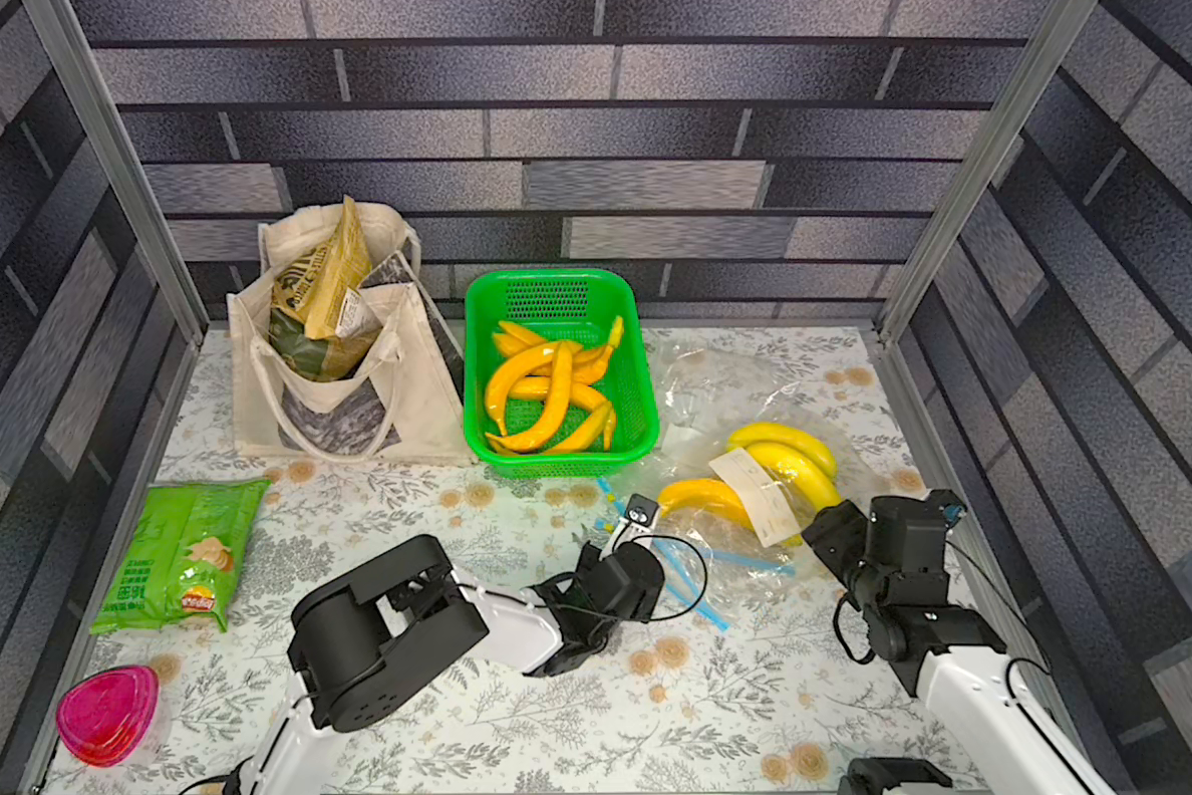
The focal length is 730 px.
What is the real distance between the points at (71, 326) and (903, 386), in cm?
125.3
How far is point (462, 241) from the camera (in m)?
1.156
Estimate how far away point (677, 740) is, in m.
0.823
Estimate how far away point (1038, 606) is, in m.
0.931
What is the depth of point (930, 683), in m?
0.580
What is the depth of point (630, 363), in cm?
107.3
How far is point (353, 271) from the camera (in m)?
0.958
